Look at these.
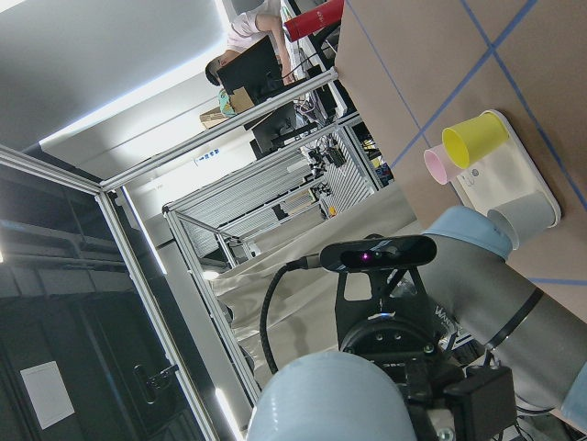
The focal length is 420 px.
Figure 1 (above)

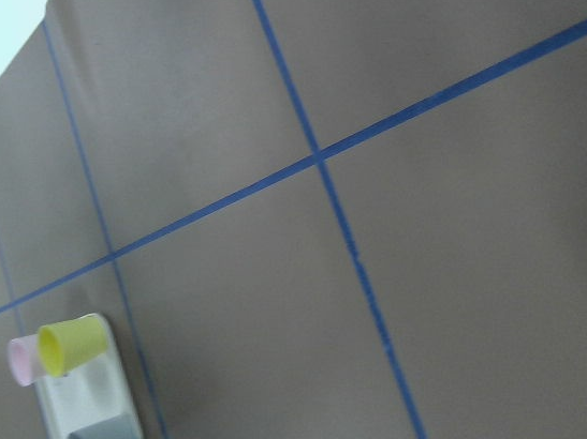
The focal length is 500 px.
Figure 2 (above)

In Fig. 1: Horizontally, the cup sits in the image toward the right.
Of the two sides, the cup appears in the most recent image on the left.
